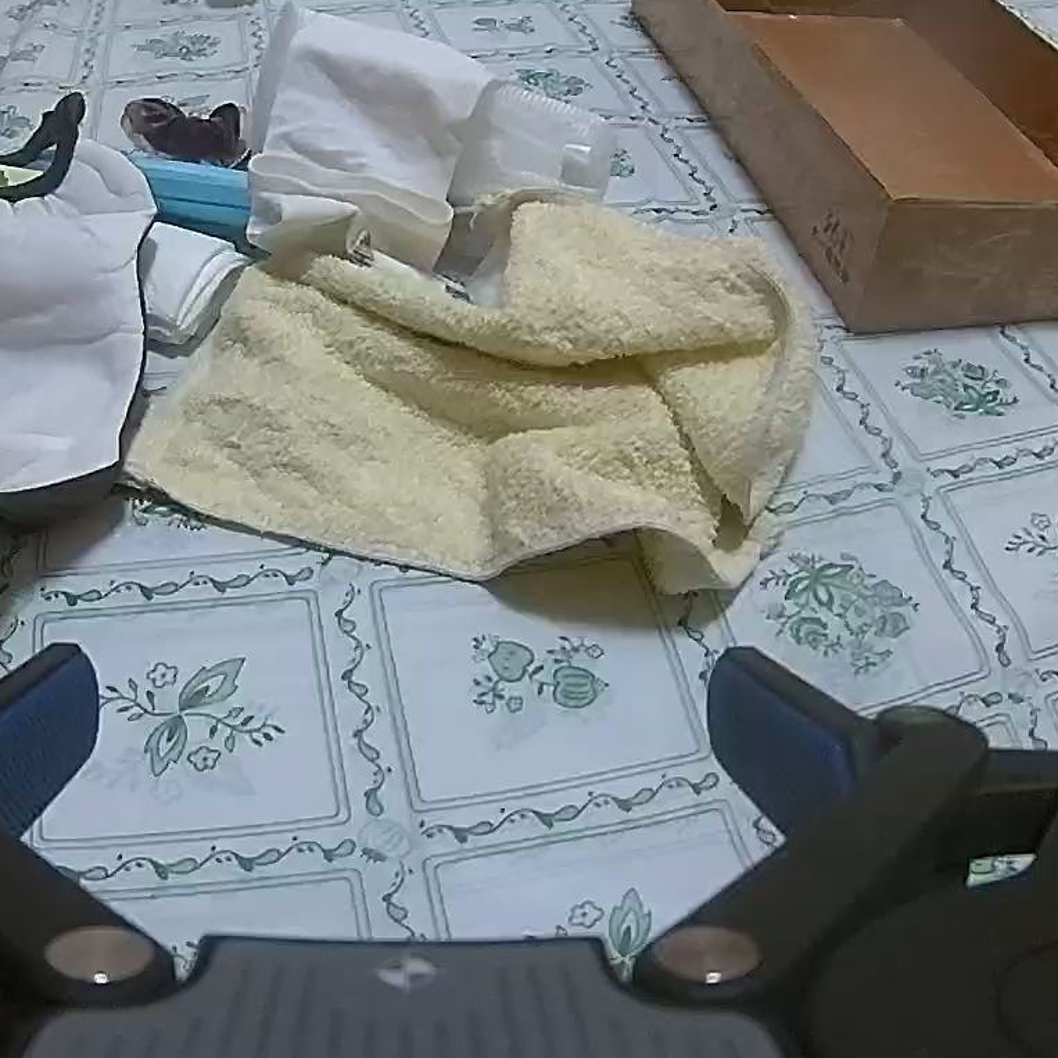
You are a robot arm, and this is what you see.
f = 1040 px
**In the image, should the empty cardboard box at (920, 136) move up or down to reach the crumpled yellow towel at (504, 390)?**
down

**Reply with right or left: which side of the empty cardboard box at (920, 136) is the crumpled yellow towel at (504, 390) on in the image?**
left

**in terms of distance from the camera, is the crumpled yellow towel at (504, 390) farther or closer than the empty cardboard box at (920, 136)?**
closer

